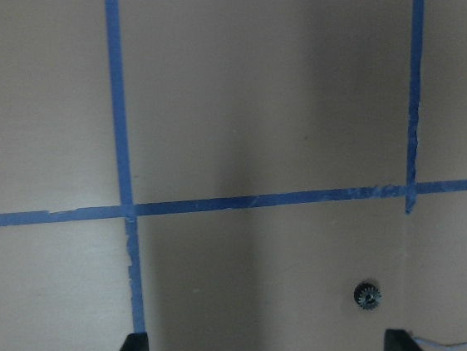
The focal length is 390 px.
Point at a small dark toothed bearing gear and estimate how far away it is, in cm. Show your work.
Location: (367, 295)
Edge pixels: (367, 283), (367, 309)
Apparent span = 309 - 283 = 26 px
Real span ≈ 2.5 cm
Depth = focal length · real span / apparent span = 390 · 2.5 / 26 = 37.5 cm
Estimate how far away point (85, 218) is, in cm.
31.7
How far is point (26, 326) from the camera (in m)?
0.326
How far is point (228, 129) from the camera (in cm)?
31.7
